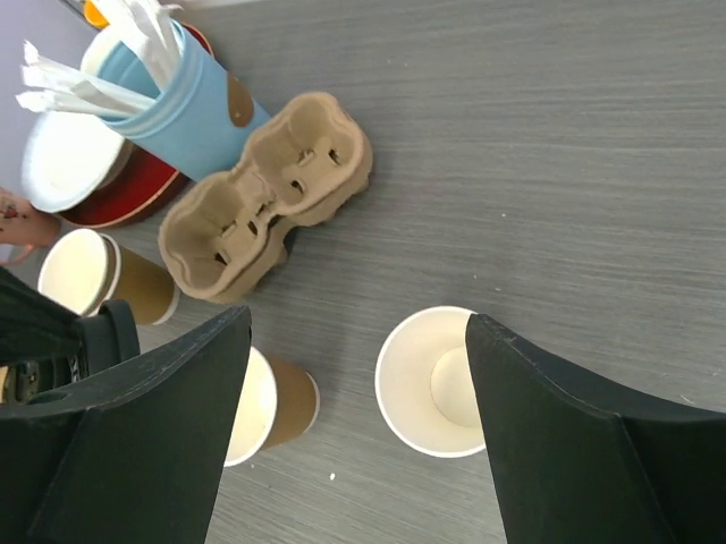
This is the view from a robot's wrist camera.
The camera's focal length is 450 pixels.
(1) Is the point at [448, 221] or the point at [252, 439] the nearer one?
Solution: point at [252, 439]
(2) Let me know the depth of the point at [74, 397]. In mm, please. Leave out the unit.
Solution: 75
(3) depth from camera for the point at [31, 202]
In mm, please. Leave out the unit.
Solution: 572
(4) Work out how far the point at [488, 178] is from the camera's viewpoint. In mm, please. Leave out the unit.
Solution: 386
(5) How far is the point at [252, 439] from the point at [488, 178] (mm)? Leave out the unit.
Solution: 282
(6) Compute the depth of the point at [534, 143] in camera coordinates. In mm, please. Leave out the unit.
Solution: 379
